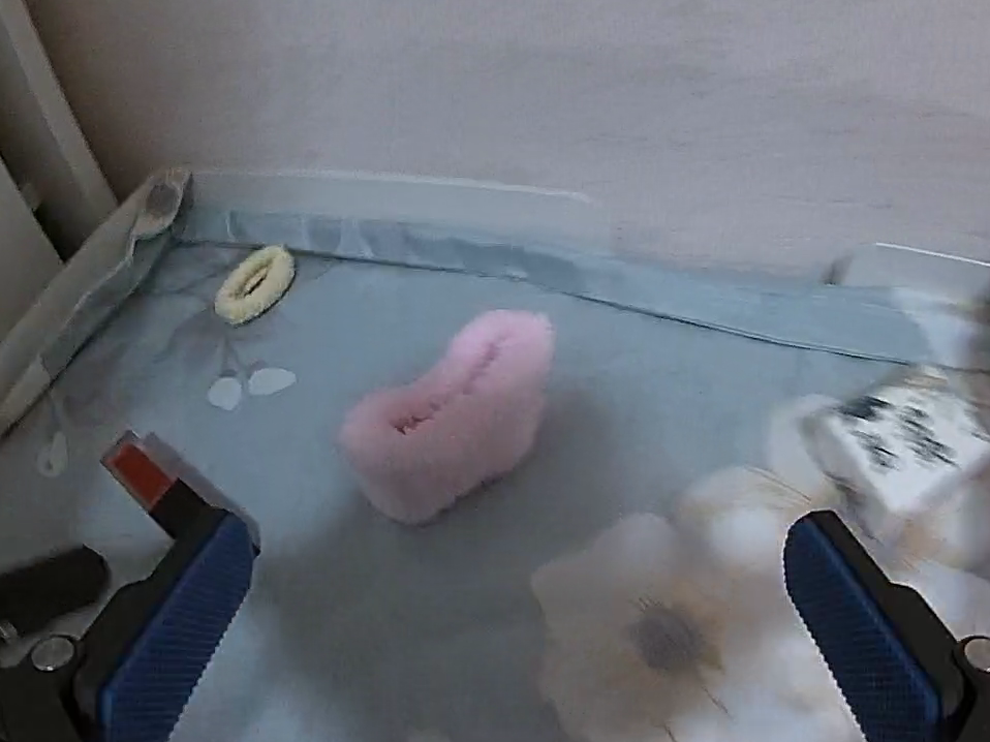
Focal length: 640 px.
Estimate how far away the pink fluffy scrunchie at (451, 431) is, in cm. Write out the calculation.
True size ~ 8.0 cm
Edge pixels: (361, 489), (554, 350)
Size in pixels = sqrt((554 - 361)**2 + (489 - 350)**2) = 238 px
Distance = focal length * true size / size in pixels = 640 * 8.0 / 238 = 21.5 cm
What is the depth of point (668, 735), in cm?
15.6
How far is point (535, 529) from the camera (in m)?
0.209
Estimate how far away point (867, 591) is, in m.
0.076
